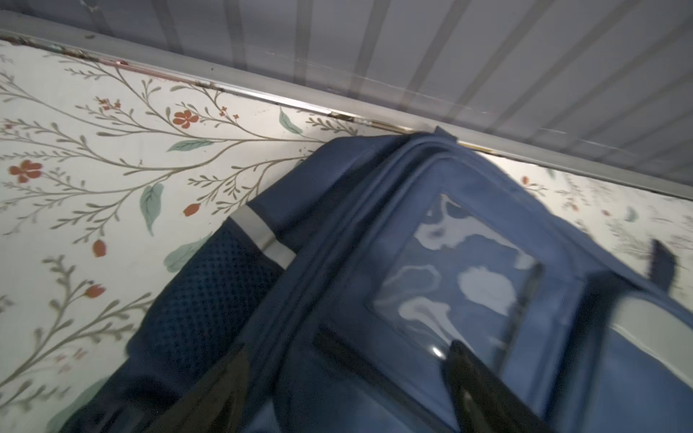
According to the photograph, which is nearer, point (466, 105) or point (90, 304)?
point (90, 304)

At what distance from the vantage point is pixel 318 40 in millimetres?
212

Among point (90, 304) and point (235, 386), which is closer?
point (235, 386)

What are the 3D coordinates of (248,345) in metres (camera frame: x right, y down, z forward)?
(-0.041, 0.051, 0.102)

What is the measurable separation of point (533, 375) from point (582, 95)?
0.262 meters

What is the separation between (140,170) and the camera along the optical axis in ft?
0.534

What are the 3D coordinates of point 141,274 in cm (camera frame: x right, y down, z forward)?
(-12.1, 3.2, 14.3)

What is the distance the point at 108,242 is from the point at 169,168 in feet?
0.179

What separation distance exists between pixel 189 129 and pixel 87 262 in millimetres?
100

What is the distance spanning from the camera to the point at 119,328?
0.132 meters

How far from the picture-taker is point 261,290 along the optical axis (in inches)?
4.99

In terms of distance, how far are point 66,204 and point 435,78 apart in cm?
29.5

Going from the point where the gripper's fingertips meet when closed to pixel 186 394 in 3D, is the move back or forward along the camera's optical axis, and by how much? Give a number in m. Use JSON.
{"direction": "back", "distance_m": 0.025}

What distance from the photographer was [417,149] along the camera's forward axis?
6.17 inches

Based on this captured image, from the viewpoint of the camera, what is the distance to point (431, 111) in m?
0.270

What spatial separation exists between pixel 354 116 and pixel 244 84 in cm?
10.1

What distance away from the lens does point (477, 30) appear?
19.5 cm

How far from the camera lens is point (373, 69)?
0.232m

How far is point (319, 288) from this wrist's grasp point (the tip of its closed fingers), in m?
0.030

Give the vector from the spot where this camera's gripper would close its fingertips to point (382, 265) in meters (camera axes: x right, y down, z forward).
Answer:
(0.019, -0.027, 0.030)

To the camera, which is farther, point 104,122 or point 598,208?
point 598,208

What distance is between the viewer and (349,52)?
0.219m

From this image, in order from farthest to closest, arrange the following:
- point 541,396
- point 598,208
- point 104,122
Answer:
point 598,208, point 104,122, point 541,396

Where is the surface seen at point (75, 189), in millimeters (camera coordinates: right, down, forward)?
(-167, -15, 150)

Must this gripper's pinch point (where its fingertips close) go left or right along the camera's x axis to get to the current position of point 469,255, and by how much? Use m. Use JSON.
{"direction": "right", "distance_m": 0.072}

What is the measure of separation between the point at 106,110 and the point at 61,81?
0.036 meters

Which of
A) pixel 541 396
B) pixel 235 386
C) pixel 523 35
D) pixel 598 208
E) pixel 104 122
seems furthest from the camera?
pixel 598 208
